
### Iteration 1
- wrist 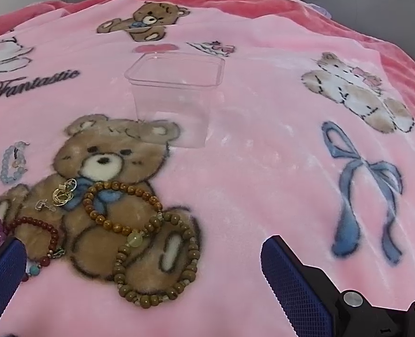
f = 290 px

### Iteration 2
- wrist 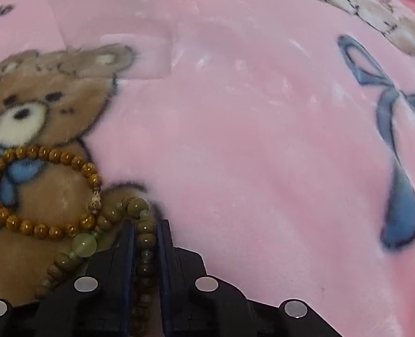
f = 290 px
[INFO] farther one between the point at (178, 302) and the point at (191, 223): the point at (191, 223)

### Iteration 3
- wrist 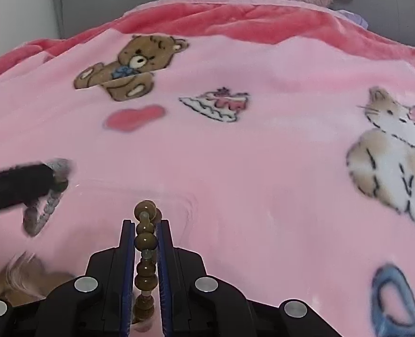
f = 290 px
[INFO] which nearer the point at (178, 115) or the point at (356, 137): the point at (356, 137)
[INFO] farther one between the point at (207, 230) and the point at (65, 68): the point at (65, 68)
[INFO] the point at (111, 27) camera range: 56.0 centimeters
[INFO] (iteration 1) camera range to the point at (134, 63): 44.2 centimeters
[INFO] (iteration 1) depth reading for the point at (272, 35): 59.7 centimeters
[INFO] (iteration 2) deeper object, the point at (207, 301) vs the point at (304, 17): the point at (304, 17)
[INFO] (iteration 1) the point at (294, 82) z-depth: 42.6 centimeters
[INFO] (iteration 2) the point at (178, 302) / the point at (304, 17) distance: 26.8 centimeters
